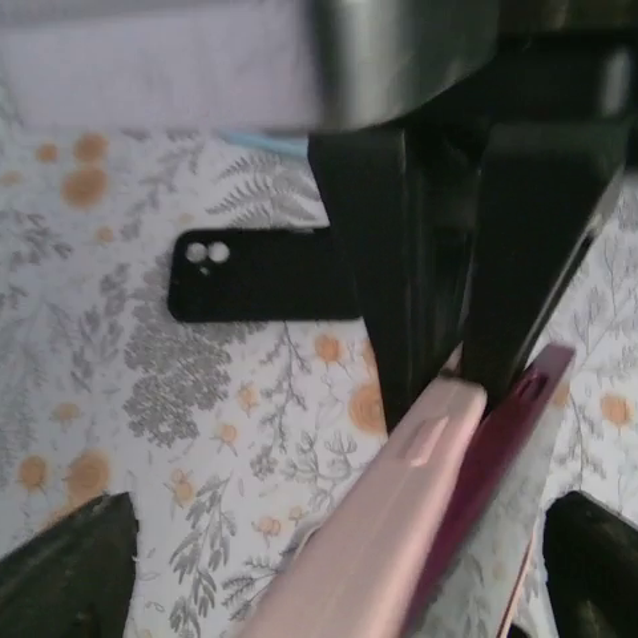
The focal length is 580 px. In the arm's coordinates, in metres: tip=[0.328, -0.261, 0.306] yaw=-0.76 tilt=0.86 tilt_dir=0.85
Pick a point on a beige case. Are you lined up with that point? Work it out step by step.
Beige case: pixel (339, 594)
Spot straight below the gripper: (339, 525)
Gap right in the picture ≈ 0.002 m
Gap up in the picture ≈ -0.009 m
Picture right, in the arm's axes = (cos(yaw), sin(yaw)) = (cos(-0.76), sin(-0.76)) = (0.725, -0.689)
Picture up, in the arm's axes = (-sin(yaw), cos(yaw)) = (0.689, 0.725)
Move = gap right * picture right + gap up * picture up = 0.002 * (0.725, -0.689) + (-0.009) * (0.689, 0.725) = (-0.005, -0.008) m
New position = tip + move = (0.328, -0.261) + (-0.005, -0.008) = (0.323, -0.269) m
Length of the move = sqrt((-0.005)^2 + (-0.008)^2) = 0.009 m
Lined up (within 0.02 m)? 0.009 < 0.02, so yes
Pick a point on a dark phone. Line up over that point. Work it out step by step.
Dark phone: pixel (249, 273)
Spot straight below the gripper: (339, 525)
Gap right in the picture ≈ -0.083 m
Gap up in the picture ≈ 0.203 m
Picture right, in the arm's axes = (cos(yaw), sin(yaw)) = (cos(-0.76), sin(-0.76)) = (0.725, -0.689)
Picture up, in the arm's axes = (-sin(yaw), cos(yaw)) = (0.689, 0.725)
Move = gap right * picture right + gap up * picture up = -0.083 * (0.725, -0.689) + 0.203 * (0.689, 0.725) = (0.080, 0.204) m
New position = tip + move = (0.328, -0.261) + (0.080, 0.204) = (0.408, -0.057) m
Length of the move = sqrt(0.080^2 + 0.204^2) = 0.219 m
Lined up to begin with (within 0.02 m)? 0.219 >= 0.02, so no
